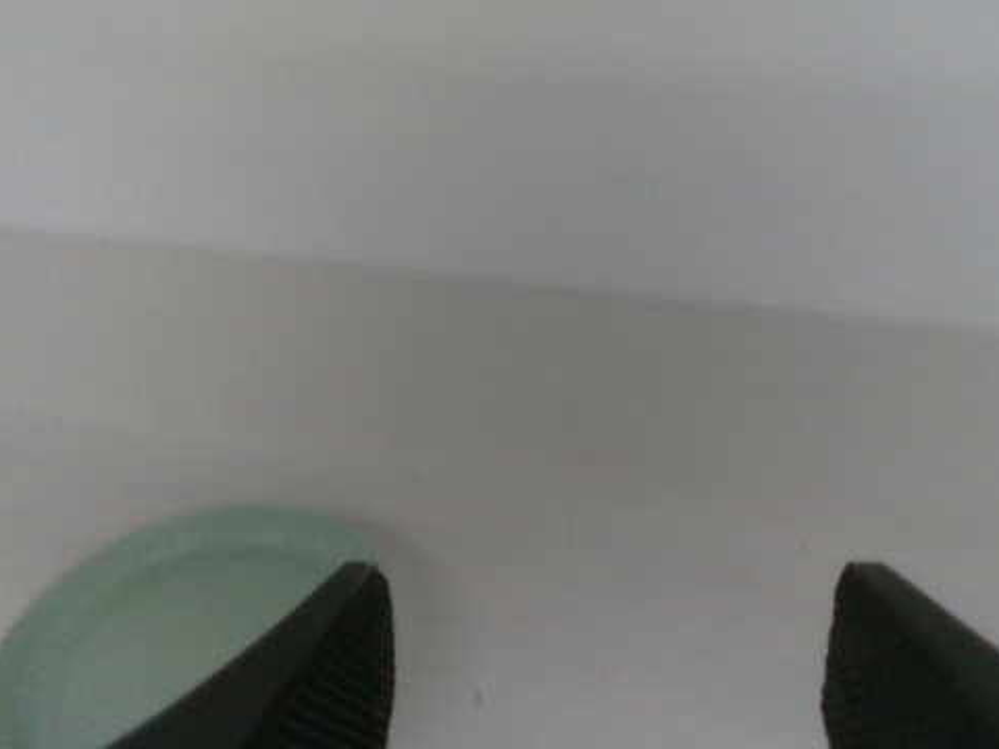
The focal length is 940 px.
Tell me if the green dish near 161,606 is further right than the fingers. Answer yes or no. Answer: No.
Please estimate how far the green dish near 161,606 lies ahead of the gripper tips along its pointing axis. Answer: ~0.307 m.
